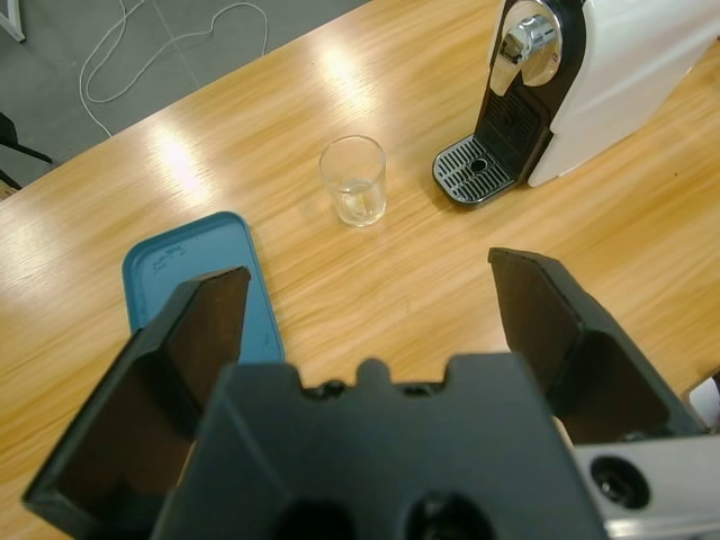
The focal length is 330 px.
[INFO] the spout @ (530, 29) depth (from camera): 24.9 cm
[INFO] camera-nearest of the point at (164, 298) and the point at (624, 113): the point at (624, 113)
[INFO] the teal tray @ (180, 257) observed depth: 43.6 cm
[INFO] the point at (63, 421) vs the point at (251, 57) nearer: the point at (63, 421)
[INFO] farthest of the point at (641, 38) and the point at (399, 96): the point at (399, 96)
